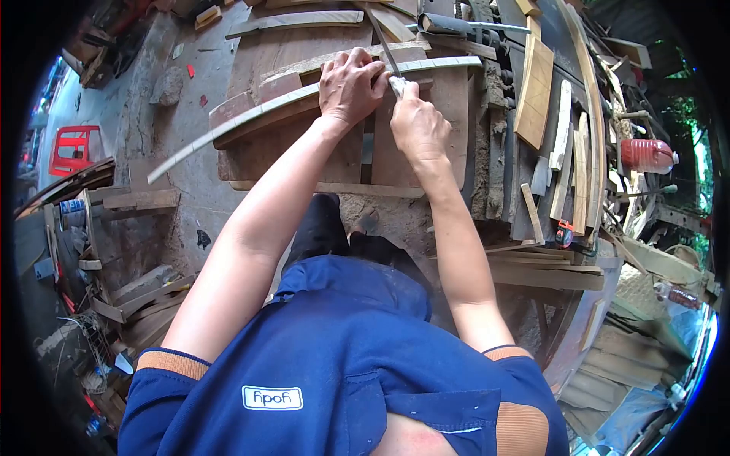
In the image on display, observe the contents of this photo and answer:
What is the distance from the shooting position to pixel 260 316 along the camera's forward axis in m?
0.167

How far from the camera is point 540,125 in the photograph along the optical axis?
0.417 meters

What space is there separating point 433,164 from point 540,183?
0.371 meters

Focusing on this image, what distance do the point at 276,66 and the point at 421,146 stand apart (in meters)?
0.322

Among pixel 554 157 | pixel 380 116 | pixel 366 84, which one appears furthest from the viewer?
pixel 554 157

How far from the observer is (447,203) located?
0.921 feet

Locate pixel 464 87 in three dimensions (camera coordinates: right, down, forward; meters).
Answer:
(0.179, -0.276, 0.364)

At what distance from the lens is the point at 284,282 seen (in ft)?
1.268

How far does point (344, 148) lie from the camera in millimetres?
380

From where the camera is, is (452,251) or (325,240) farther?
(325,240)

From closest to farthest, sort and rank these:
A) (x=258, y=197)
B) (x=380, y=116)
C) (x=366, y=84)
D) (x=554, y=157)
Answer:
(x=258, y=197), (x=366, y=84), (x=380, y=116), (x=554, y=157)

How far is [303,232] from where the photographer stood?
0.583 metres

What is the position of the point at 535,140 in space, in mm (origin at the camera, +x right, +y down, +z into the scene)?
(382, -211, 419)

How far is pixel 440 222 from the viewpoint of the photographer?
29.2 cm

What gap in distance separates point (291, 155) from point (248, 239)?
0.377ft

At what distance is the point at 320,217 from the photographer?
2.071ft

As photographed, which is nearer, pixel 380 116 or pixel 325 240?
pixel 380 116

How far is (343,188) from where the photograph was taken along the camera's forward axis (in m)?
0.395

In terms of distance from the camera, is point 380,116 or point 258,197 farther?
point 380,116

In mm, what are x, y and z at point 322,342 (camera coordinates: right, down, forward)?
(-35, 79, 149)

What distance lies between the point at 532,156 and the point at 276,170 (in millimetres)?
557

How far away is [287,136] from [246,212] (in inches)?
8.74

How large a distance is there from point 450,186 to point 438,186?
0.73 inches
